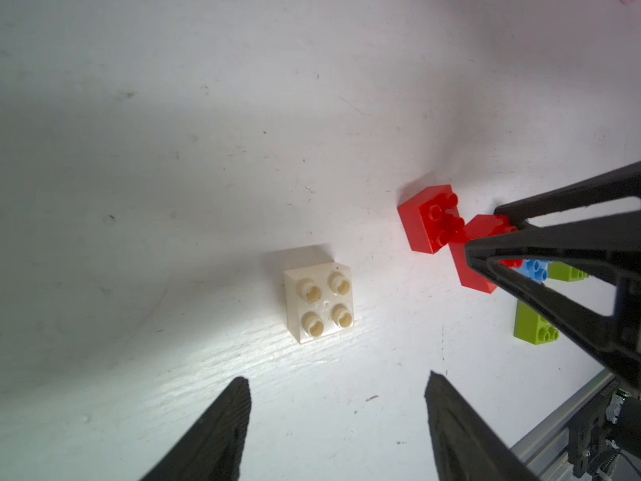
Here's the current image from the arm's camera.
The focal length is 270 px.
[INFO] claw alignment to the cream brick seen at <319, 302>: Left by 1.1 cm / up by 0.2 cm.
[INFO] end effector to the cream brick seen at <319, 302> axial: 4.2 cm.
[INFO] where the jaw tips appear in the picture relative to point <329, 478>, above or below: Above.
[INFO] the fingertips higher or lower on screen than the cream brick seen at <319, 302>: Lower.
